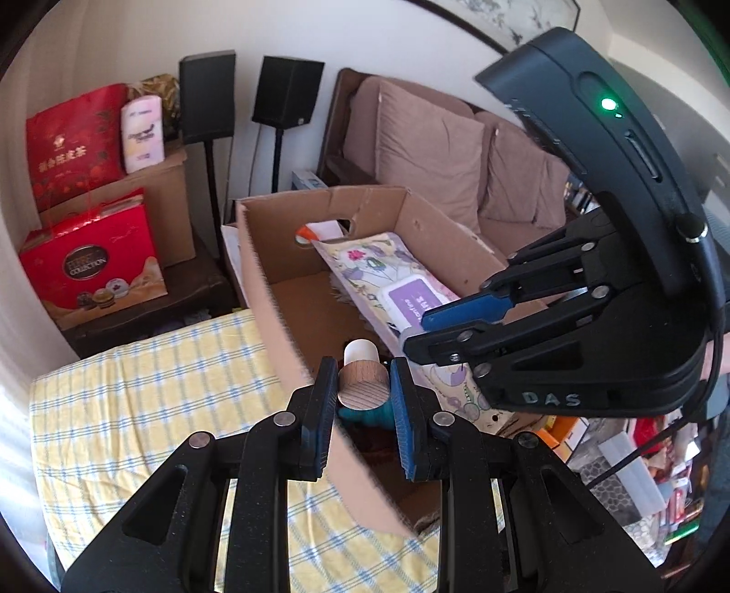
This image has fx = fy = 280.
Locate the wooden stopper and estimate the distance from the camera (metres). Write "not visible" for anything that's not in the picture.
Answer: 362,386, 0.119 metres
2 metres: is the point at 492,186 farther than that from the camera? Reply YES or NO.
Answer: NO
